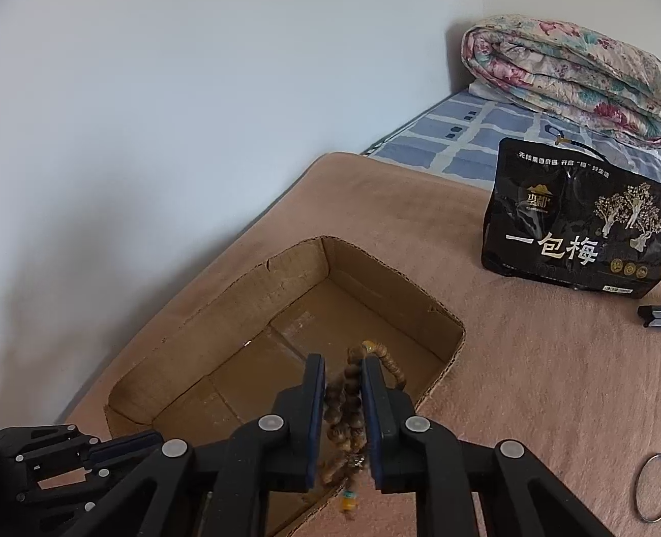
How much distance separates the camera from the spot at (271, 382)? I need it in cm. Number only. 25.7
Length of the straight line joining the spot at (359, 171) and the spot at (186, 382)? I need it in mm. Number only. 380
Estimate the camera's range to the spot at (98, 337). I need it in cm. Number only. 29.8
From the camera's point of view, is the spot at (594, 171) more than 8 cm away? yes
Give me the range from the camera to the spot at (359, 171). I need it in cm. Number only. 47.1
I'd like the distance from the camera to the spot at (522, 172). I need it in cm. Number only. 23.8
